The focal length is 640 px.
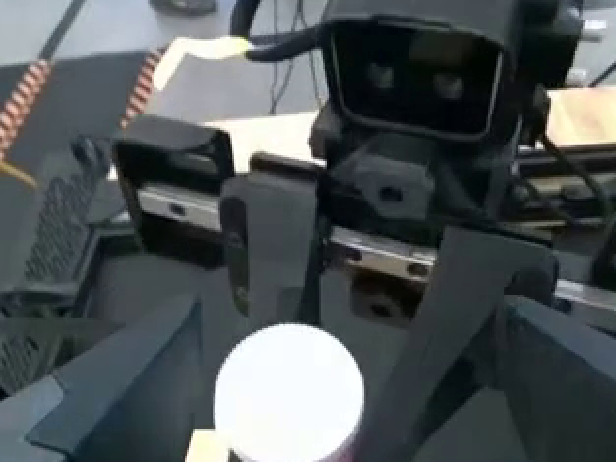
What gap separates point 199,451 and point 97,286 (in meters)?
0.23

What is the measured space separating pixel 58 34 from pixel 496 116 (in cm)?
301.0

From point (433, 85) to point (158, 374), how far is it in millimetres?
113

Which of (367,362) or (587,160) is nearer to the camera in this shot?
(367,362)

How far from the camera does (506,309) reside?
10.3 centimetres

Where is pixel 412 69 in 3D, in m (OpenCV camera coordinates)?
(0.026, -0.041, 0.162)

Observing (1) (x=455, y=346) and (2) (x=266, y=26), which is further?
(2) (x=266, y=26)

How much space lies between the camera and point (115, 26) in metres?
2.78

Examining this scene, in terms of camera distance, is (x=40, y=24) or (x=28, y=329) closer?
(x=28, y=329)

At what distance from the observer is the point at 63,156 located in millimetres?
1212

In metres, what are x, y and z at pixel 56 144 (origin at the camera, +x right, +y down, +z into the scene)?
(-0.898, -0.309, 2.232)

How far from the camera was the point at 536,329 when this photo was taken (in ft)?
0.30

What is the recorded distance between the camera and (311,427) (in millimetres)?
110

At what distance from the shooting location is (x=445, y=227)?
0.19 metres

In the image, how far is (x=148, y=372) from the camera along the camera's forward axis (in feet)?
0.26

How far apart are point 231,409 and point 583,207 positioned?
50.4 centimetres

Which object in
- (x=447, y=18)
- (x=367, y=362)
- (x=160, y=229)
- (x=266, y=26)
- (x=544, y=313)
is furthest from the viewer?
(x=266, y=26)

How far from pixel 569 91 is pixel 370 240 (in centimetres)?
54.7

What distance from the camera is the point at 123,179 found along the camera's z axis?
0.678 feet

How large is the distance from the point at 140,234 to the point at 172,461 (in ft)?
0.47

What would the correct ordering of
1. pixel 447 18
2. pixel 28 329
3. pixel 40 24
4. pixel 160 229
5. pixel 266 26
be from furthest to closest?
pixel 40 24, pixel 266 26, pixel 28 329, pixel 160 229, pixel 447 18

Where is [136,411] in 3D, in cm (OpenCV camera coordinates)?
(-2.0, 2.2, 7.6)

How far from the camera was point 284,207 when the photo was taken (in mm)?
178
